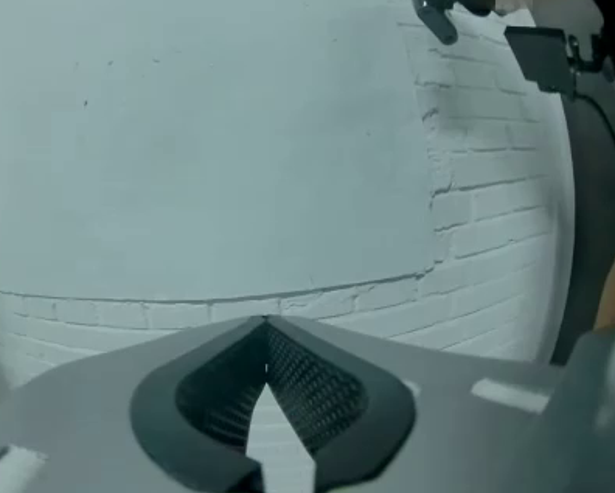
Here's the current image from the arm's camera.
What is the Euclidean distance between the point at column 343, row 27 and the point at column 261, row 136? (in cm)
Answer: About 24.0cm.
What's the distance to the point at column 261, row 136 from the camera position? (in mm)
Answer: About 314mm.
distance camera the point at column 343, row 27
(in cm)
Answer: About 28.9cm.
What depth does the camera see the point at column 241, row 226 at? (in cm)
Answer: About 34.1cm.
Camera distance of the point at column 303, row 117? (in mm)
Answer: About 315mm.
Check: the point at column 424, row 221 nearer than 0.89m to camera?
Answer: Yes.
